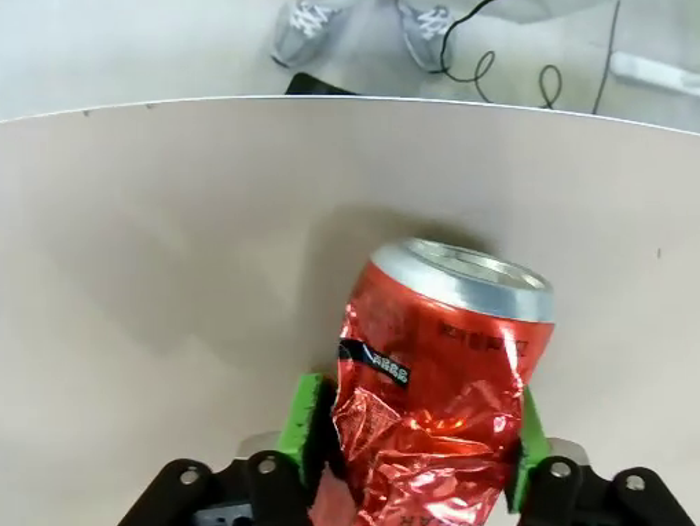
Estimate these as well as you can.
Please report the distance between the lens and point x=596, y=463. Answer in inches. Answer: 7.2
Please report the distance between the lens and point x=387, y=336. Answer in inches. Answer: 4.3
Please report the distance between the lens and point x=506, y=292. Answer in inches. Answer: 4.1
